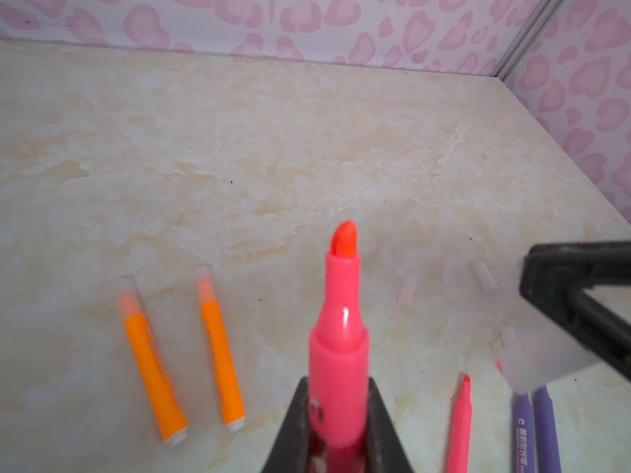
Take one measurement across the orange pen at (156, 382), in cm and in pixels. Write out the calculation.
Physical size: about 14.1 cm
Edges: (120, 278), (178, 443)
Size in pixels = sqrt((178 - 120)^2 + (443 - 278)^2) = 175 px
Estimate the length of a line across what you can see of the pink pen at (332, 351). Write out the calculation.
Physical size: about 1.4 cm
Edges: (309, 351), (368, 353)
Size in pixels = sqrt((368 - 309)^2 + (353 - 351)^2) = 59 px
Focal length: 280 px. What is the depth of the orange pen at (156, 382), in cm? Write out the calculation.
Depth = focal length * physical size / size in pixels = 280 * 14.1 / 175 = 22.6 cm
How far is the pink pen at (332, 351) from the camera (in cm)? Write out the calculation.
Depth = focal length * physical size / size in pixels = 280 * 1.4 / 59 = 6.6 cm
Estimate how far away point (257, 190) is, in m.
0.344
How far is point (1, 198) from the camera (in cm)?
26.4
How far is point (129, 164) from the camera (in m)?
0.317
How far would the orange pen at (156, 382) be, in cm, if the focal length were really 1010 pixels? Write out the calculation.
Depth = focal length * physical size / size in pixels = 1010 * 14.1 / 175 = 81.4 cm
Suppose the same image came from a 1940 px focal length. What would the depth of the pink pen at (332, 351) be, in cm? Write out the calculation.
Depth = focal length * physical size / size in pixels = 1940 * 1.4 / 59 = 46.0 cm
